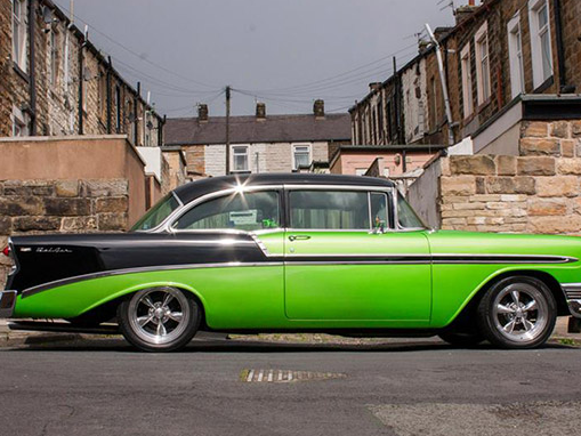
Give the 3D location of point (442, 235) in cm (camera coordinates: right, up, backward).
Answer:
(137, -16, -809)

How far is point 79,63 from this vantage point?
2952cm

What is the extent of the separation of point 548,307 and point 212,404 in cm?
410

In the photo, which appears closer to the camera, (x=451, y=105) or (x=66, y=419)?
(x=66, y=419)

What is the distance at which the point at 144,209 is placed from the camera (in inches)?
607

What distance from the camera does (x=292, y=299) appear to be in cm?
773

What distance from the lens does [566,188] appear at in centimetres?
1215

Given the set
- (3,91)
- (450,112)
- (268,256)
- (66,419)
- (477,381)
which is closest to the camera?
(66,419)

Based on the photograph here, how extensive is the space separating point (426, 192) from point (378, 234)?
5566 mm

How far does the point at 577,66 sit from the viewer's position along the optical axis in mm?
18529

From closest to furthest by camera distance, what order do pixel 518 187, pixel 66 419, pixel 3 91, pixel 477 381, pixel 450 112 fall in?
1. pixel 66 419
2. pixel 477 381
3. pixel 518 187
4. pixel 3 91
5. pixel 450 112

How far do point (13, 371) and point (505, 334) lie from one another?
4.17 meters

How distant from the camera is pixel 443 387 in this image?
5.60m

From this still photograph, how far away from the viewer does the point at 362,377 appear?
602 centimetres

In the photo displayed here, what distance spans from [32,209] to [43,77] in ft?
42.5

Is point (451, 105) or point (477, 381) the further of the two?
point (451, 105)

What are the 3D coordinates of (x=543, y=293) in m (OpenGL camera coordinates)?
(2.27, -0.68, -8.06)

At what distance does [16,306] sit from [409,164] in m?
22.4

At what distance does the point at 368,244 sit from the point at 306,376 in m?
2.03

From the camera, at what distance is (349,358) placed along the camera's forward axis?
7132mm

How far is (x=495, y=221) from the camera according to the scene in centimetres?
1214

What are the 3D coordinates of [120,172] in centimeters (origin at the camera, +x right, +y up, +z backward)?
(-238, 63, -1263)

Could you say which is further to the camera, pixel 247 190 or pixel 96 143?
pixel 96 143
